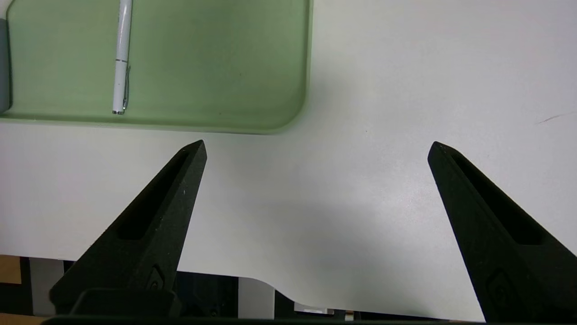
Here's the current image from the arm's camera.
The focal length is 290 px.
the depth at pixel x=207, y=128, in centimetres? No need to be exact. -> 27 cm.
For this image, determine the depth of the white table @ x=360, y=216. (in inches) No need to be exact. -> 11 in.
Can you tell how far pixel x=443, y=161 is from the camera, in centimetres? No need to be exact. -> 11 cm.
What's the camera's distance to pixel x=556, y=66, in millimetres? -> 240 mm.
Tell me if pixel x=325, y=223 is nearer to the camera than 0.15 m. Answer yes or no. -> No.
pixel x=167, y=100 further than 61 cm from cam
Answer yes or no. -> No.
